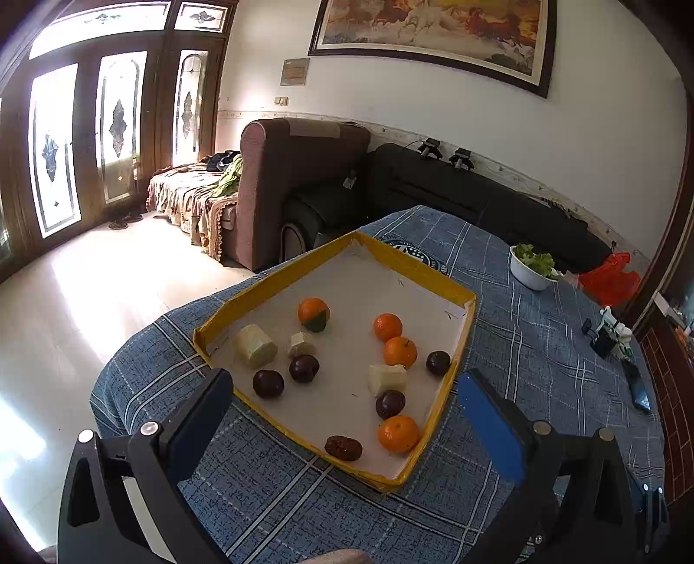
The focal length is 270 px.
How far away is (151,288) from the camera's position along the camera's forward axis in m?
1.320

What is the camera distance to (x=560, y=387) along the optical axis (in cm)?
29.4

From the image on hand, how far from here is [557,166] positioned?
1156mm

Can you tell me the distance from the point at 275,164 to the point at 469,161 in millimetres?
1162

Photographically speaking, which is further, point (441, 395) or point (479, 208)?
point (479, 208)

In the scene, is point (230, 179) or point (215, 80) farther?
point (215, 80)

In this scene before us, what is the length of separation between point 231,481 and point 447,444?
201mm

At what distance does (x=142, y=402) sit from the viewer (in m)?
0.176

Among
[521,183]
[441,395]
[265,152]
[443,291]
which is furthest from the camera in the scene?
[521,183]

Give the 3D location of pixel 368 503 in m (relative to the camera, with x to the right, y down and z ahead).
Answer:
(0.017, 0.169, 0.165)

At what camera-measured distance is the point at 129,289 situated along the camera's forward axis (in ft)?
4.153

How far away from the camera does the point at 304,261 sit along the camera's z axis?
356mm

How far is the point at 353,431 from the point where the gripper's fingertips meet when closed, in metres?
0.128

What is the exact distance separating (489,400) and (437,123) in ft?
6.264

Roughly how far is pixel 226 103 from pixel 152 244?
1934 millimetres

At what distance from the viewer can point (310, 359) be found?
24.8cm

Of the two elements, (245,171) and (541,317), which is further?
(245,171)

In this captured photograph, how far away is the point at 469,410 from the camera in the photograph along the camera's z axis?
0.090 metres

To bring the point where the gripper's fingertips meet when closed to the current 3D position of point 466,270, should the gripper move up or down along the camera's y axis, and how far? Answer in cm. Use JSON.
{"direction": "up", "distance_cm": 8.0}

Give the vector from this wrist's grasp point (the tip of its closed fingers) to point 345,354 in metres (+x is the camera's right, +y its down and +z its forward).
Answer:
(-0.001, 0.033, 0.158)

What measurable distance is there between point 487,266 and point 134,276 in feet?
6.271

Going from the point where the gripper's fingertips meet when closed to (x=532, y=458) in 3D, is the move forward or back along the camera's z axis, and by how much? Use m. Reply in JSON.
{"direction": "back", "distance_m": 0.079}

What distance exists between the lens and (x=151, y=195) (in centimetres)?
187.7

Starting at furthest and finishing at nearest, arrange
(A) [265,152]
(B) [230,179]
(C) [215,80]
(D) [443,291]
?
(C) [215,80] → (B) [230,179] → (A) [265,152] → (D) [443,291]

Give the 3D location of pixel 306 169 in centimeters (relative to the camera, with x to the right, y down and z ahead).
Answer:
(-22.7, -69.3, 138.6)

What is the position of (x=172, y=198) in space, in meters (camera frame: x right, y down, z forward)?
(-1.383, -0.746, 1.704)

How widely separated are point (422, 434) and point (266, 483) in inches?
5.61
